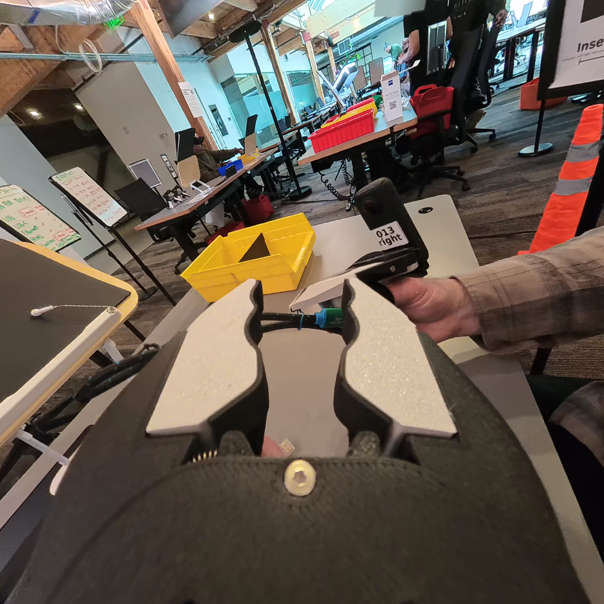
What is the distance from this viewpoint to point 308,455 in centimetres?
30.3

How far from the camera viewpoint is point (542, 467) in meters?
0.225

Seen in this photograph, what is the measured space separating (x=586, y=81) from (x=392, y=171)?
245.4 cm

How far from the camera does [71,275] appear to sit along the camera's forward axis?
0.424 metres

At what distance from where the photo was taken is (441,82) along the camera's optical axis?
2301 millimetres

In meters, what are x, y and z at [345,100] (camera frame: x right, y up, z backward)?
(0.669, 3.114, -3.922)

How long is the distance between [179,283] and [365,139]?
245.5 centimetres

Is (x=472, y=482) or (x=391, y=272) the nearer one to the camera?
(x=472, y=482)

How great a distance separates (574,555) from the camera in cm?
18.5

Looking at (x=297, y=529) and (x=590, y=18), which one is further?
(x=590, y=18)

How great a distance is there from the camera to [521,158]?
2.340m

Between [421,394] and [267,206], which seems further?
[267,206]

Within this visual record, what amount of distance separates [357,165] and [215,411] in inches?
76.93

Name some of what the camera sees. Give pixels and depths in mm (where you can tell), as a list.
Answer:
- yellow bin (255, 261): 540 mm
- green plug (329, 318): 216 mm
- orange cone (575, 183): 992 mm
- cable (114, 372)

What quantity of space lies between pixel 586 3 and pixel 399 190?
2.476 meters

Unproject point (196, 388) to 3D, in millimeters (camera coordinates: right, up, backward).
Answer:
(-29, -24, -71)

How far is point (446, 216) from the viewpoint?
0.599m

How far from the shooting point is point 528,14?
4.581m
